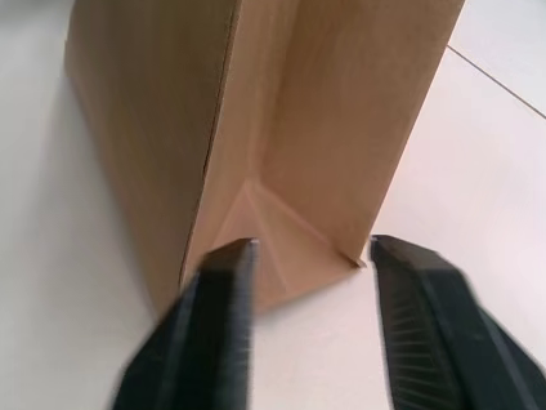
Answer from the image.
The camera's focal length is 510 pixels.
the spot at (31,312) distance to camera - 0.207 m
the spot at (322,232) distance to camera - 0.225 m
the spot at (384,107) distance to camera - 0.184 m
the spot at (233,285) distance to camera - 0.075 m
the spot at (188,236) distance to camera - 0.156 m
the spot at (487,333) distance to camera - 0.065 m
